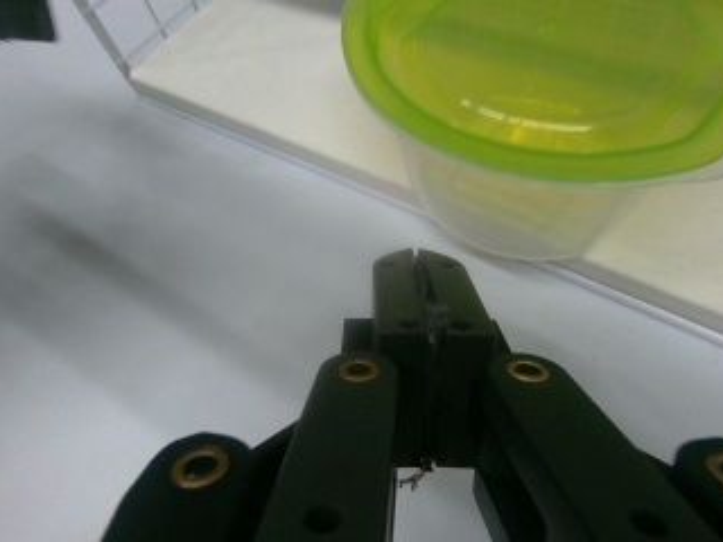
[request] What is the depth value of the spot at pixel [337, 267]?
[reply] About 7.3in
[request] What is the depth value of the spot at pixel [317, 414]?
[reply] About 2.5in
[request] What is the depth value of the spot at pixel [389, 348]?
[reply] About 3.1in
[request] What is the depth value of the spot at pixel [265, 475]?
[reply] About 2.4in
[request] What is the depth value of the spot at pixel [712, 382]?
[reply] About 5.8in
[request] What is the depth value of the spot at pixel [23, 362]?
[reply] About 7.1in
